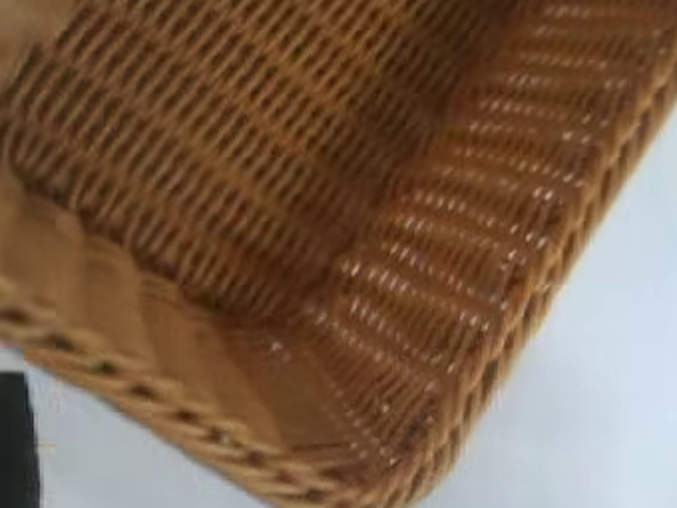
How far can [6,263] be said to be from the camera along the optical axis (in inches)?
9.84

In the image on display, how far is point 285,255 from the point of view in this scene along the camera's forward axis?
0.349 m

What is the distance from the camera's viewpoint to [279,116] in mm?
344

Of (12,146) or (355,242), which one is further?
(355,242)

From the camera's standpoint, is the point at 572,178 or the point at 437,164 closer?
the point at 572,178

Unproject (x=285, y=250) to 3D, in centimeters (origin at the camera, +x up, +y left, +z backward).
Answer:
(0.1, 1.8, -34.9)

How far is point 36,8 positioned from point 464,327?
155mm

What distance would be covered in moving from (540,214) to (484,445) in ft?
0.439

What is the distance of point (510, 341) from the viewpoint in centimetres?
29.6

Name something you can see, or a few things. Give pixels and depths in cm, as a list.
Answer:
- basket (166,415): 25.5 cm

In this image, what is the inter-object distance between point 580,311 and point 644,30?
135 mm

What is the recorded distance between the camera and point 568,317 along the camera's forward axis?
0.423 metres

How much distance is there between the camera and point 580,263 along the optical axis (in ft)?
1.386

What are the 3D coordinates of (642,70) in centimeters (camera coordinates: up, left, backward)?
(5.8, -9.6, -32.0)

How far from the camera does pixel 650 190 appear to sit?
43.3cm

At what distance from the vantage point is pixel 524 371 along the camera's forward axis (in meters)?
0.417

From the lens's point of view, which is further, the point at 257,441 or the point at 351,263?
the point at 351,263

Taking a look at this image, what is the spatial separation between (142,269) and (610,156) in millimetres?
149
